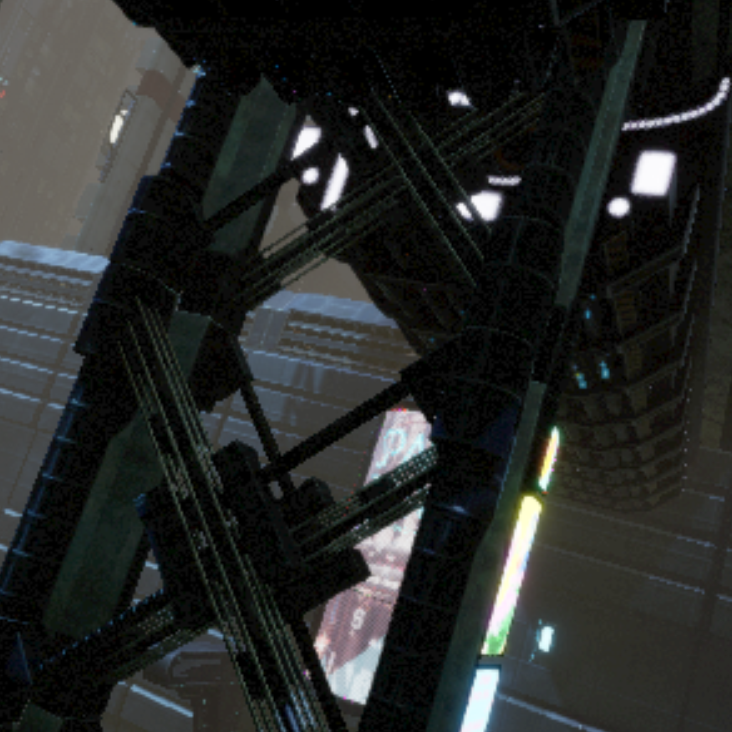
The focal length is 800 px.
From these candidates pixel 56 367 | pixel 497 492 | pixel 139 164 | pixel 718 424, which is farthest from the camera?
pixel 139 164

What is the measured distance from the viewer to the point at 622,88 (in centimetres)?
547

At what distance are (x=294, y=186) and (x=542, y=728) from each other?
28.4 m

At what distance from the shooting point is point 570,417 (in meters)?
10.3

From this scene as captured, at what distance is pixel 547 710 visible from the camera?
52.5ft

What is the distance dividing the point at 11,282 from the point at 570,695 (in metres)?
20.5

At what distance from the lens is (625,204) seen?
19.2ft

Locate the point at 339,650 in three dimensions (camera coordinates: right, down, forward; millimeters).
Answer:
(-594, 6353, 17713)

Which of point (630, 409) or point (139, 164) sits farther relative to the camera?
point (139, 164)

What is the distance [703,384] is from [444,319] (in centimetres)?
574

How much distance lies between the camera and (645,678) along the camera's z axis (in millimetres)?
15660

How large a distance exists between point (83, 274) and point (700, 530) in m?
18.7

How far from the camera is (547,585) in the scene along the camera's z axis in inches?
657

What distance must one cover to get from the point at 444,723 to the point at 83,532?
103 inches

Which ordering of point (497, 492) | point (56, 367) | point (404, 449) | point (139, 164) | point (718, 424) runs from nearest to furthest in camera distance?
point (497, 492) → point (718, 424) → point (404, 449) → point (56, 367) → point (139, 164)

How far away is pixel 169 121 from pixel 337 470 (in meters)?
18.0

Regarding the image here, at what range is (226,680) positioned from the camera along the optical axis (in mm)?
17209

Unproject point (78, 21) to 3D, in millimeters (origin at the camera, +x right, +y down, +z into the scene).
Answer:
(-21387, -25575, 60084)

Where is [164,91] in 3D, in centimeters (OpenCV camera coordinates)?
(-760, -1028, 3031)

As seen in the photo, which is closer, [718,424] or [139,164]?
[718,424]

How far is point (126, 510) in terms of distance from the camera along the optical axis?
5.75m

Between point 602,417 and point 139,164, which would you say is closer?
point 602,417

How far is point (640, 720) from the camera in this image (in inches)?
608
